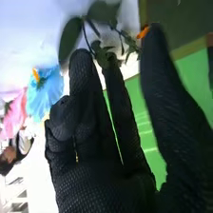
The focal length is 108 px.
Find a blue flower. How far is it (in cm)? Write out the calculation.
Pixel: (47, 95)
Opposite edges: (28, 93), (62, 93)
Size in the image = 62 - 28 = 34 px
Actual size ~ 3.8 cm
Distance from the camera = focal length * actual size / size in the image = 108 * 3.8 / 34 = 12.1 cm
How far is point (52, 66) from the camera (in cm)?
11.6
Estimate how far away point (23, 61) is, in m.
0.098
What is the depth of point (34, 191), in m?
2.738
